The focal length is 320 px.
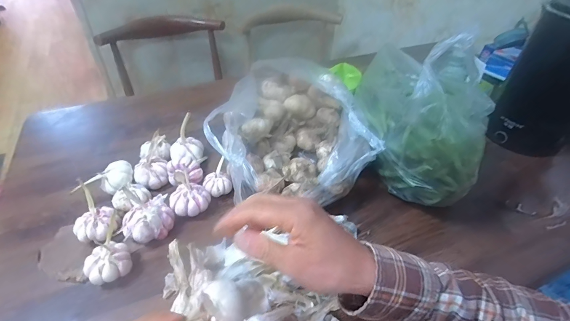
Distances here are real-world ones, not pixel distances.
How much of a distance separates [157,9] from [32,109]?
1.663 metres

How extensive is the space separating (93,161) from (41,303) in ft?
0.854

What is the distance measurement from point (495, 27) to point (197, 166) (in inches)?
40.72

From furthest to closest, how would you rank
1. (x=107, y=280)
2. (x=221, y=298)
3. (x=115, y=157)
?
(x=115, y=157) > (x=107, y=280) > (x=221, y=298)

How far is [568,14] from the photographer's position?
0.480m

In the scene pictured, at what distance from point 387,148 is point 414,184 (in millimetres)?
63

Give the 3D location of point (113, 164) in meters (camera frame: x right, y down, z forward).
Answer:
(-0.273, 0.006, 0.501)

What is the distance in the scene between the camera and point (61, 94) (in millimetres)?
2371

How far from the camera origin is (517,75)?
0.571m

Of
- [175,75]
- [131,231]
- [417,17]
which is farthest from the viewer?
[175,75]

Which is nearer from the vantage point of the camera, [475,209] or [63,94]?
[475,209]

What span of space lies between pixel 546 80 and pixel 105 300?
0.764m

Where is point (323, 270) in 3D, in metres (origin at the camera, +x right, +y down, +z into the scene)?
(0.031, 0.087, 0.250)

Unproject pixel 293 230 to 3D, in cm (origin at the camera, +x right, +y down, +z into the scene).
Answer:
(0.7, 5.7, 25.6)

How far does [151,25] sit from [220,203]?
0.895 m

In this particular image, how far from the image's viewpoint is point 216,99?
2.610 feet

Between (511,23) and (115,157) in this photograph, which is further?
(511,23)

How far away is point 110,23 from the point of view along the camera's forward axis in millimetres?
1153

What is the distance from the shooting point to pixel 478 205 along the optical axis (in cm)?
51.2

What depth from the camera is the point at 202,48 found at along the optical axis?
131.8 centimetres

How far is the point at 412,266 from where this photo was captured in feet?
0.883

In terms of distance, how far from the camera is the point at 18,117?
2.088 meters

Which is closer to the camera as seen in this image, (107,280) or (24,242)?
(107,280)
